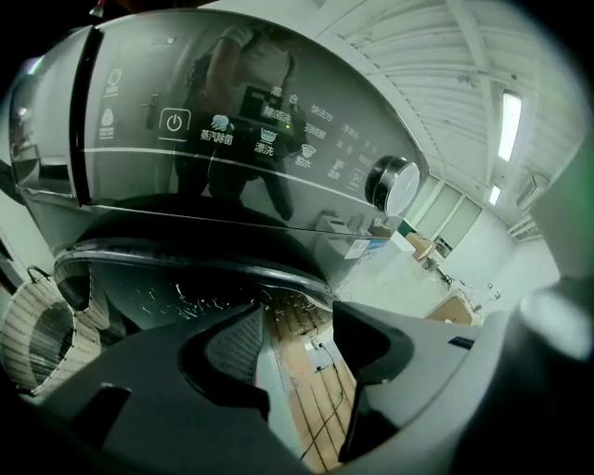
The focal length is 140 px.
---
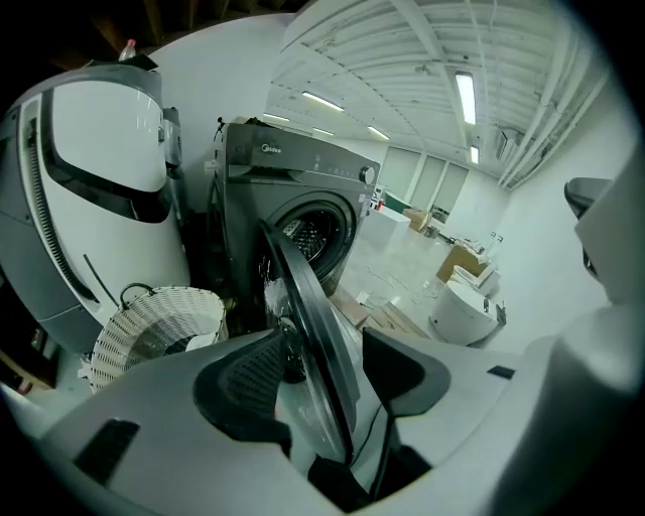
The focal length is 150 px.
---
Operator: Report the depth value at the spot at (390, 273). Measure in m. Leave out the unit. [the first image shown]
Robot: 2.077
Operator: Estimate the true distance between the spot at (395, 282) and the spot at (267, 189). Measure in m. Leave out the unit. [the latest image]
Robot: 2.072
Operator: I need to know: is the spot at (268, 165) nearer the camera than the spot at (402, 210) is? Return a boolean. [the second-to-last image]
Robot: true
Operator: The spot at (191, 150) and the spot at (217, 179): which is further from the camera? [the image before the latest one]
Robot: spot at (217, 179)
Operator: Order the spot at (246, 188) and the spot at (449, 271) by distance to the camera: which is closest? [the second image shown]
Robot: spot at (246, 188)
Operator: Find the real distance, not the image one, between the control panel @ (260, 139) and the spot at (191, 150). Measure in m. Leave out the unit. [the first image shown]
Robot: 0.040
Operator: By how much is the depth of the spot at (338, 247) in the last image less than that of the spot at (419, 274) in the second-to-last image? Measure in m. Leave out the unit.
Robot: 2.044
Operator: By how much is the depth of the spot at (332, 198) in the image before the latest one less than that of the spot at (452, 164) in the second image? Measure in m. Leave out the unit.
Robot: 4.007
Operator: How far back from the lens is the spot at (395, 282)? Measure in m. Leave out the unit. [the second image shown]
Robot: 1.985
